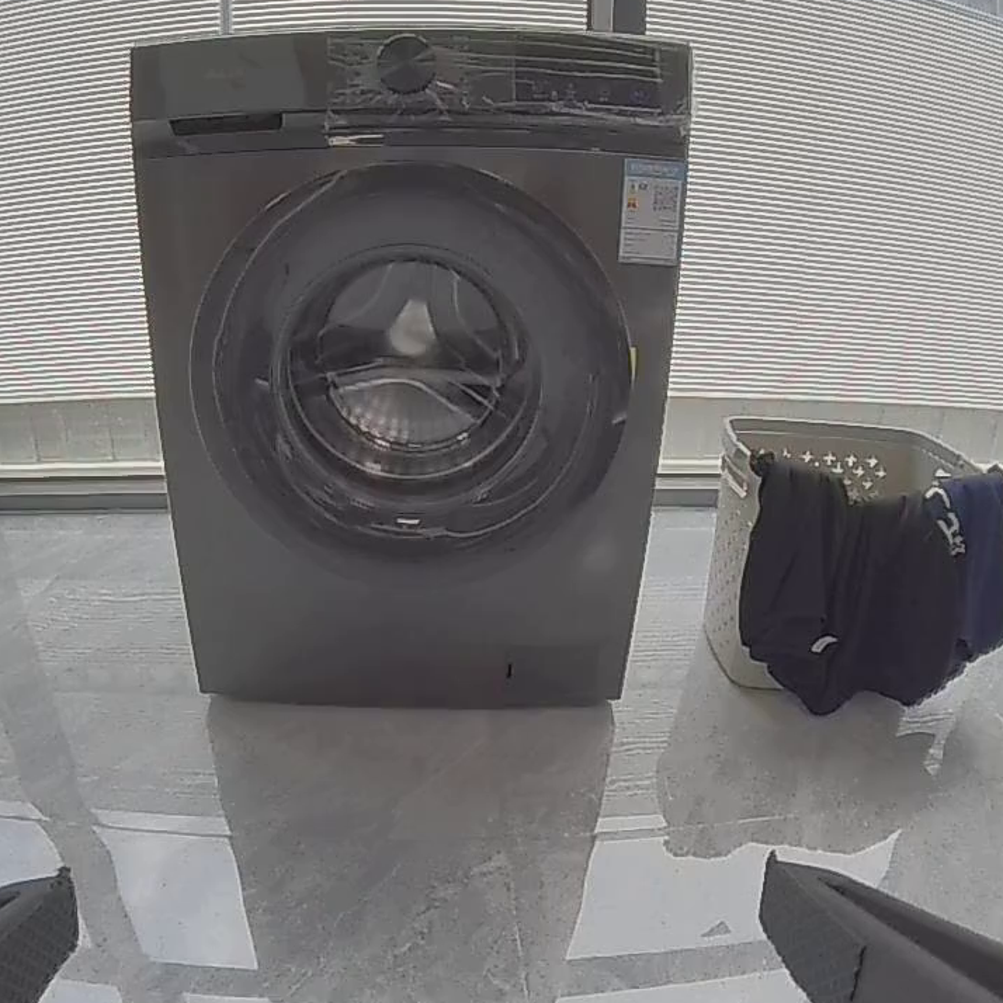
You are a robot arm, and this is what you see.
Would the navy garment at (x=979, y=499) get closer to the centre if the camera's view shifted right?
A) no B) yes
B
Claim one says the grey washing machine at (x=408, y=245) is the smaller object; claim two says the black garment at (x=847, y=589) is the smaller object. Which is wrong, claim two or claim one?
A) claim two B) claim one
B
Suppose the image is cut in two down the middle and only the right piece is saved. Is the black garment at (x=847, y=589) in the saved piece?
A) no B) yes
B
If a label said the grey washing machine at (x=408, y=245) is longer than the black garment at (x=847, y=589), would the label be inaccurate?
A) no B) yes
A
